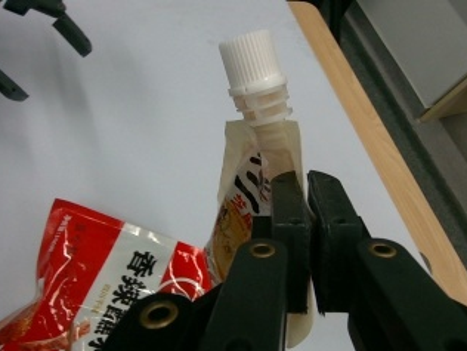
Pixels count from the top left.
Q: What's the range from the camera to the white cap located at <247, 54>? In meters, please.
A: About 0.090 m.
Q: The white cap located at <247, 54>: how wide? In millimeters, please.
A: About 15 mm.
